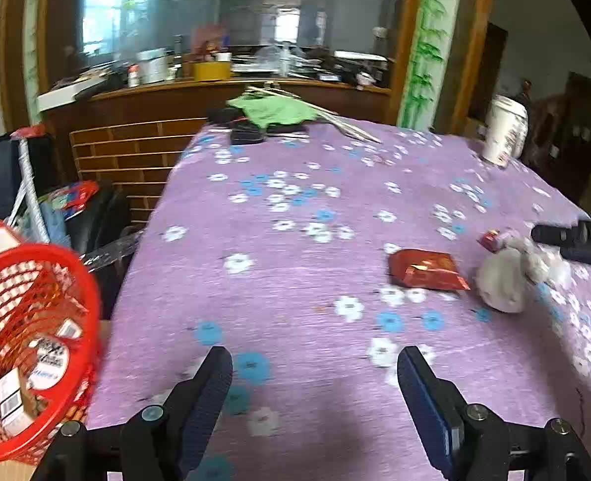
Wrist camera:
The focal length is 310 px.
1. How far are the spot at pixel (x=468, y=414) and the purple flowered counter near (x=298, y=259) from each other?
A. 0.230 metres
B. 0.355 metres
A. 0.230 metres
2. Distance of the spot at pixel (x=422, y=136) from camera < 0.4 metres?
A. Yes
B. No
B. No
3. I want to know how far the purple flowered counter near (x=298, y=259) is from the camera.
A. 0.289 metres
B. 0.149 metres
A. 0.289 metres
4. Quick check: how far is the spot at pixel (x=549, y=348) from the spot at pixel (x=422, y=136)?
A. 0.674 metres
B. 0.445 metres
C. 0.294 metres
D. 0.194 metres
A. 0.674 metres
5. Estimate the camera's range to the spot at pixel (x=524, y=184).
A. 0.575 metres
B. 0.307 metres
A. 0.575 metres
